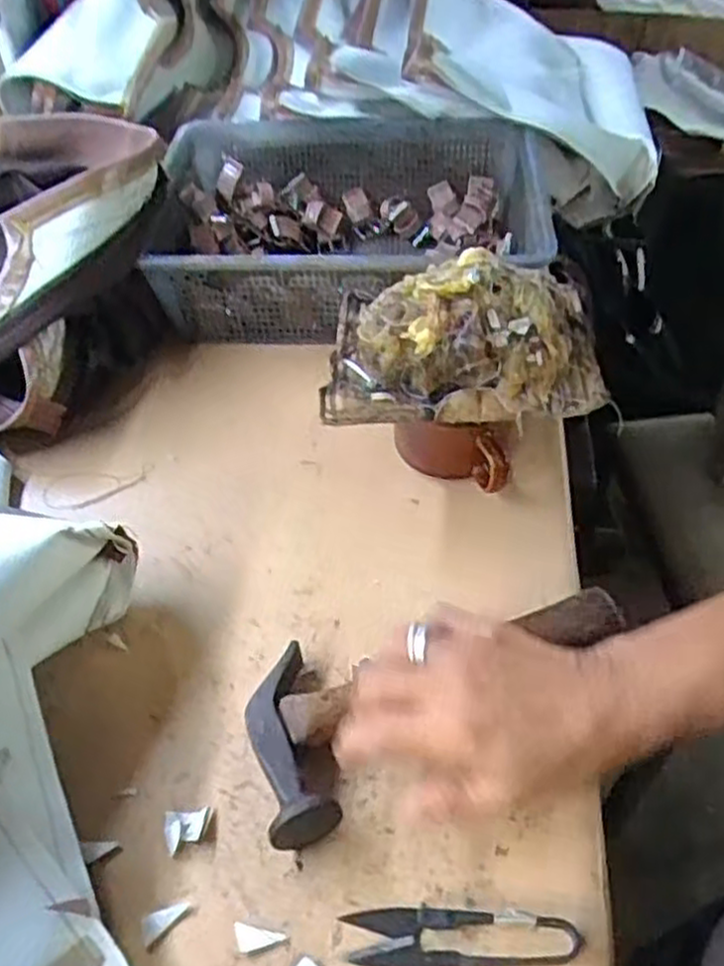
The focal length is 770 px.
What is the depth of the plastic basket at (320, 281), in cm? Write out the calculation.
Endpoints: (140, 260), (555, 254)
Physical size ~ 34.2 cm
Size in pixels = sqrt((555 - 140)**2 + (260 - 254)**2) = 415 px
Depth = focal length * physical size / size in pixels = 770 * 34.2 / 415 = 63.5 cm
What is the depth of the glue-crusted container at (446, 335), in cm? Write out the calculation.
Endpoints: (320, 393), (609, 393)
Physical size ~ 17.2 cm
Size in pixels = 609 - 320 = 289 px
Depth = focal length * physical size / size in pixels = 770 * 17.2 / 289 = 45.8 cm
